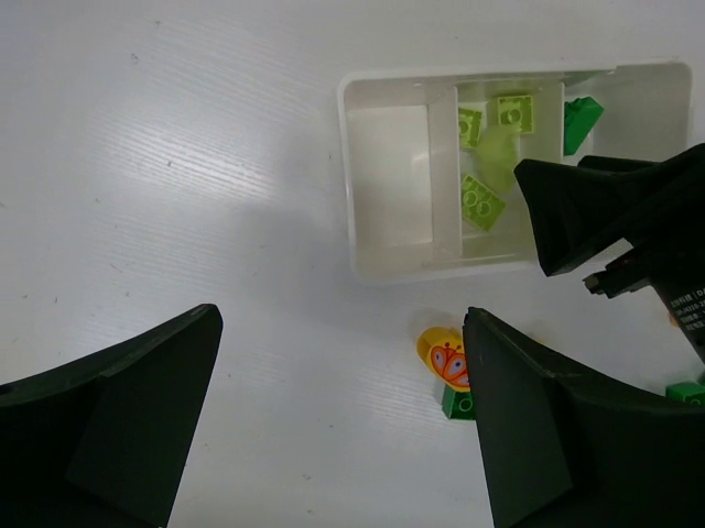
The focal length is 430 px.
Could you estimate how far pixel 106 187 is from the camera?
350mm

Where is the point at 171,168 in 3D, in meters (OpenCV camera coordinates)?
(-0.150, -0.082, 0.355)

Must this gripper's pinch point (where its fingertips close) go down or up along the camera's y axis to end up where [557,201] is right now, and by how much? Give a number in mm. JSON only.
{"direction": "up", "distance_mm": 56}

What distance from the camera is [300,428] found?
418 millimetres

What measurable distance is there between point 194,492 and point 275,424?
0.104 m

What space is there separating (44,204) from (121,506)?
1.112 feet

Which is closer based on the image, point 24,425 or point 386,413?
point 24,425

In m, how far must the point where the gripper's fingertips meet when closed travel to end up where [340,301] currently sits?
0.251

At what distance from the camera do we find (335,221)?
15.16 inches

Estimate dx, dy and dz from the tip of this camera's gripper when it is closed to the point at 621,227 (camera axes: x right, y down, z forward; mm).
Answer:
(137, -36, 58)

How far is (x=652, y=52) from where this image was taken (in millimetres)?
400

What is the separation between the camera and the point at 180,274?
0.373m

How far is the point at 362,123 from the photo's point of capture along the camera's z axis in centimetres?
36.9

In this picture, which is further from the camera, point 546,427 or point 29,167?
point 29,167

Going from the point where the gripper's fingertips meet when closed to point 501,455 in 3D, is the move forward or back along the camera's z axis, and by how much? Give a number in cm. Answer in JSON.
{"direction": "back", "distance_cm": 4.5}

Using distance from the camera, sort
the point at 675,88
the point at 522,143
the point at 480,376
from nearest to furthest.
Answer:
the point at 480,376, the point at 675,88, the point at 522,143

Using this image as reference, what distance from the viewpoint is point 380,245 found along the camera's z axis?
391 mm

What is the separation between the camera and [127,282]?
1.205 ft

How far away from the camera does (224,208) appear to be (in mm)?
368

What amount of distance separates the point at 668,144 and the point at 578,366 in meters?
0.339

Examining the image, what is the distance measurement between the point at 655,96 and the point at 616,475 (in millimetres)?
386

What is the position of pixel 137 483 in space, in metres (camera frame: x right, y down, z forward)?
(-0.049, 0.049, 0.097)

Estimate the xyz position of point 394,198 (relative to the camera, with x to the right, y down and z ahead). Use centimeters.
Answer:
(3.8, -6.2, 38.7)

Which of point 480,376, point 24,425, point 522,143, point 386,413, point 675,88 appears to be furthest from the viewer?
point 386,413

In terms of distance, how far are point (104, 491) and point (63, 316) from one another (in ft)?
1.122

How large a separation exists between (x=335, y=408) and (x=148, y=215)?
0.245 meters

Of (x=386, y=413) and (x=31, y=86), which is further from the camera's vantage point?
(x=386, y=413)
